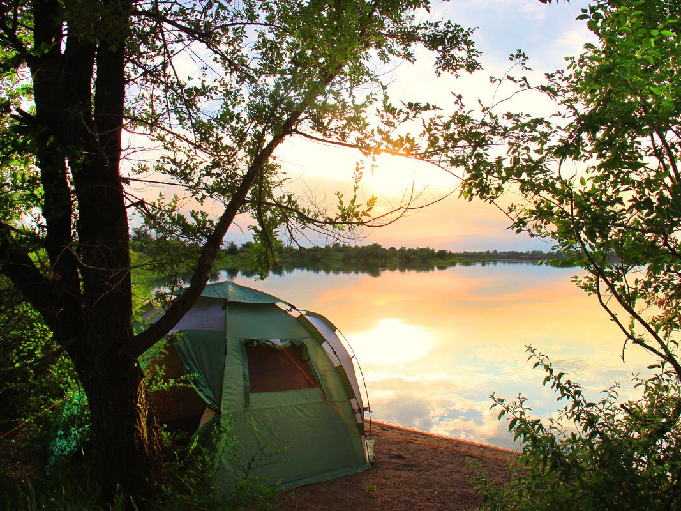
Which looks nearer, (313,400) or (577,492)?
(577,492)

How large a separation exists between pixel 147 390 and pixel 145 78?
2993 mm

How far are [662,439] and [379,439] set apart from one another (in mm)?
4634

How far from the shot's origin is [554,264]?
2733 mm

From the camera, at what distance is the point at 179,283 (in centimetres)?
346

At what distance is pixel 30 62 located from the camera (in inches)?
117

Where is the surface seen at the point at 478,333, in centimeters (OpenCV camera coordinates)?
(402, 226, 1253)

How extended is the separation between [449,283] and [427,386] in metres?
19.7

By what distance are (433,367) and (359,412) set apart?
4515mm

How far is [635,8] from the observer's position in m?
2.07

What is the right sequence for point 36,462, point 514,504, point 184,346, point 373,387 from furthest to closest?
point 373,387, point 184,346, point 36,462, point 514,504

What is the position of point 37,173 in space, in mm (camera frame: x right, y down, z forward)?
(-2146, -581, 3166)

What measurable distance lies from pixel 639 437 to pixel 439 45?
340 cm

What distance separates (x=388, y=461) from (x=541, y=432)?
3.44 metres

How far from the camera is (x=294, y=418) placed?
16.5 ft

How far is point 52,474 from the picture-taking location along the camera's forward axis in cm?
385

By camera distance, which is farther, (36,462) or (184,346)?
(184,346)

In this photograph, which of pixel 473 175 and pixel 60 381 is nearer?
pixel 473 175

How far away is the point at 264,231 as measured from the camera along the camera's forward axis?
357cm

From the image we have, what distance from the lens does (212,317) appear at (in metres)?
5.58

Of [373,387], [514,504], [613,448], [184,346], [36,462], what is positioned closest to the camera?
[613,448]

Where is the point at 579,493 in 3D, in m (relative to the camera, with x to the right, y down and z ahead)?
(1.26, 1.25, 2.25)

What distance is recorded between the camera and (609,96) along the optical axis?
79.9 inches
